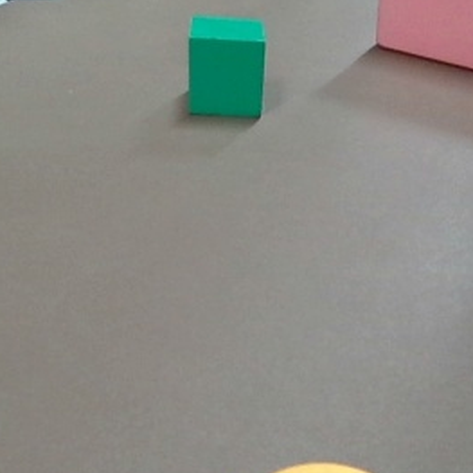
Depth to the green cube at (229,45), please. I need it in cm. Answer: Approx. 43.3 cm
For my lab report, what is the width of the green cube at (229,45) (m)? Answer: Approx. 0.047 m
